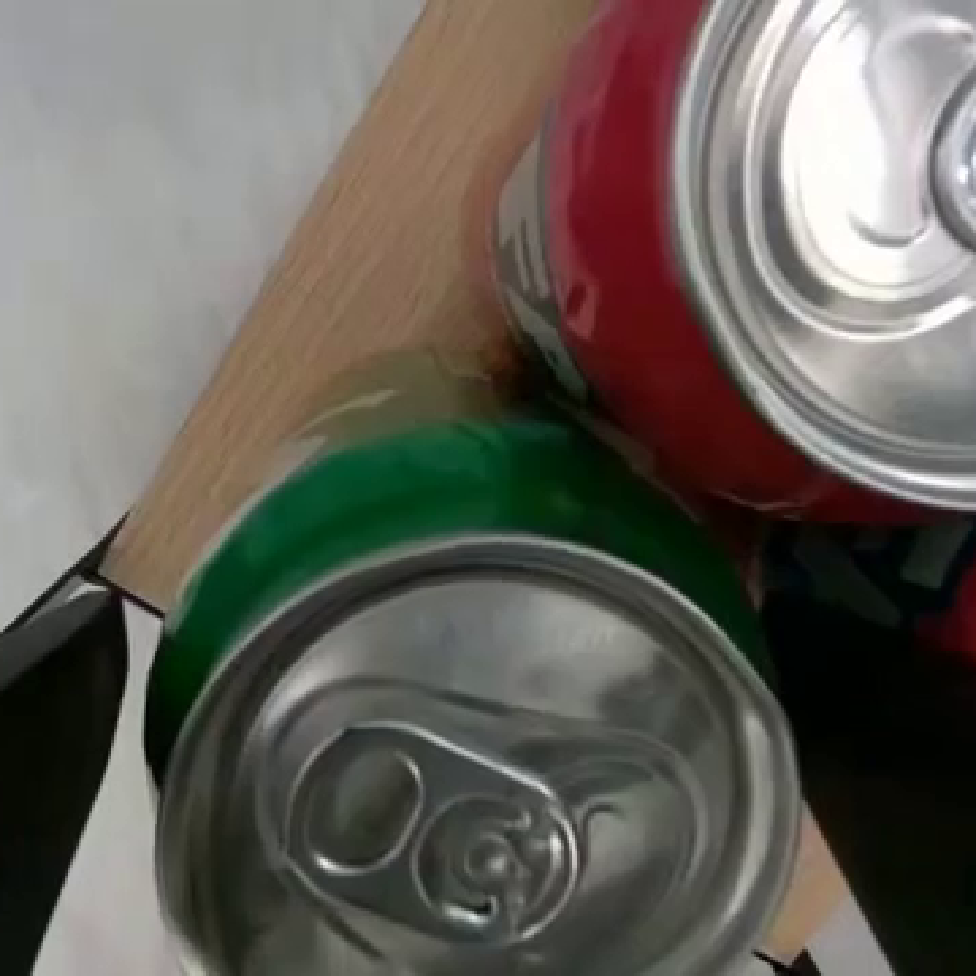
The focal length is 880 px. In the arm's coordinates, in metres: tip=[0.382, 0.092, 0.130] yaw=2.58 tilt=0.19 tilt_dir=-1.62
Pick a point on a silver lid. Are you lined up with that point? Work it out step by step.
Silver lid: at (470, 746)
Where the gripper would land: (456, 640)
Gap right in the picture ≈ 0.001 m
Gap up in the picture ≈ 0.003 m
Picture right, in the arm's axes = (cos(yaw), sin(yaw)) = (cos(2.58), sin(2.58)) = (-0.846, 0.533)
Picture up, in the arm's axes = (-sin(yaw), cos(yaw)) = (-0.533, -0.846)
Move = gap right × picture right + gap up × picture up = 0.001 × (-0.846, 0.533) + 0.003 × (-0.533, -0.846) = (-0.002, -0.002) m
Target = tip + move = (0.382, 0.092) + (-0.002, -0.002) = (0.380, 0.090) m
Distance to move = √((-0.002)² + (-0.002)²) = 0.003 m
Lined up (within 0.02 m)? 0.003 < 0.02, so yes
